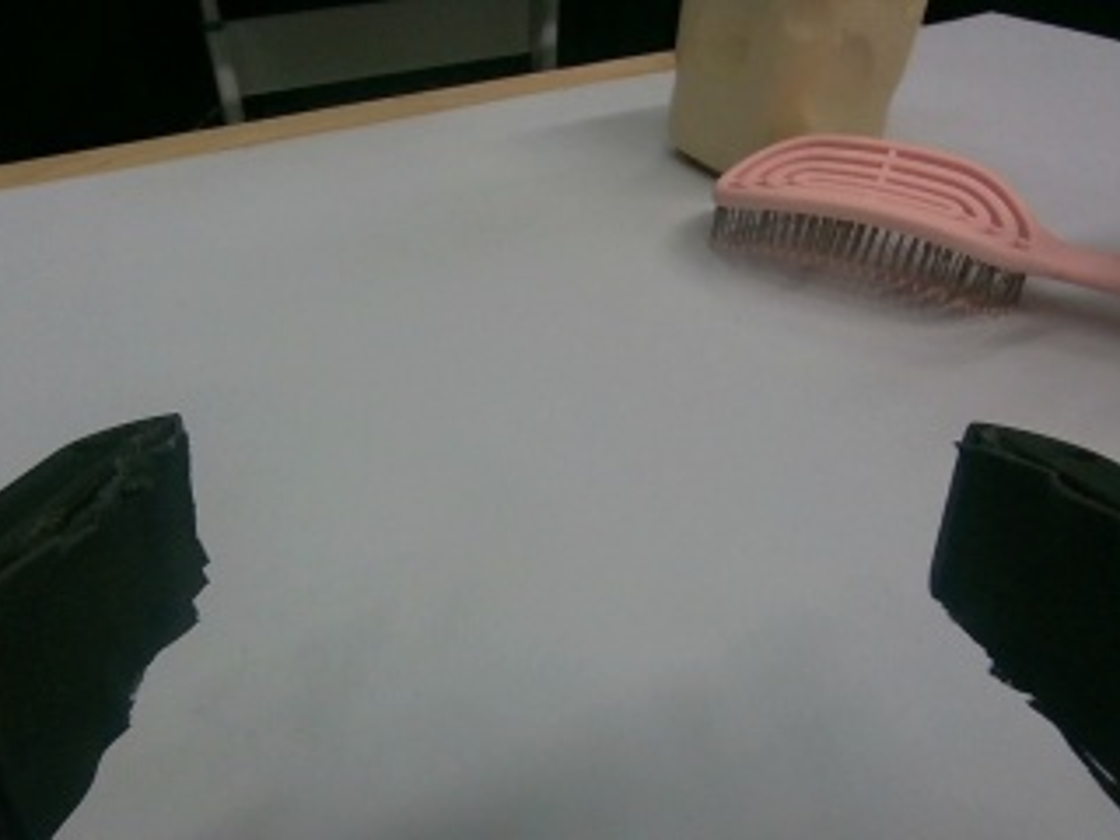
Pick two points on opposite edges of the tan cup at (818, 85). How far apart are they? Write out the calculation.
Actual size: about 9.7 cm
Endpoints: (677, 85), (897, 85)
Apparent size = 897 - 677 = 220 px
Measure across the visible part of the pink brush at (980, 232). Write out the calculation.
Actual size: about 5.0 cm
Endpoints: (962, 301), (995, 176)
Apparent size = sqrt((995 - 962)^2 + (301 - 176)^2) = 129 px
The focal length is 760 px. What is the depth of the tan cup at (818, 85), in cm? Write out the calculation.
Depth = focal length * actual size / apparent size = 760 * 9.7 / 220 = 33.5 cm
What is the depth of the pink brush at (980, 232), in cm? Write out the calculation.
Depth = focal length * actual size / apparent size = 760 * 5.0 / 129 = 29.5 cm
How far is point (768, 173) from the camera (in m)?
0.30
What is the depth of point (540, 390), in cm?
24.8
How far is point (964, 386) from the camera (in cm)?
24.7
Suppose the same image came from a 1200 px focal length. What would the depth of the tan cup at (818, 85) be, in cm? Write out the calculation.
Depth = focal length * actual size / apparent size = 1200 * 9.7 / 220 = 52.9 cm
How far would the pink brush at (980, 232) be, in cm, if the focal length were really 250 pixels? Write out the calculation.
Depth = focal length * actual size / apparent size = 250 * 5.0 / 129 = 9.7 cm
